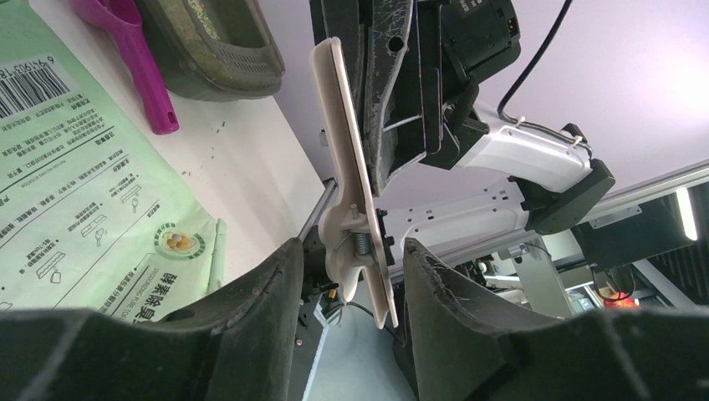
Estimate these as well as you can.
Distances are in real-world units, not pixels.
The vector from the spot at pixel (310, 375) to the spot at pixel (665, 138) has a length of 802 millimetres.
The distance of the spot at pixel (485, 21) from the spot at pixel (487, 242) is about 678 millimetres.
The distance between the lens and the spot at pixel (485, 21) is 256 millimetres.
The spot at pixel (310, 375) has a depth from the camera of 479 millimetres.
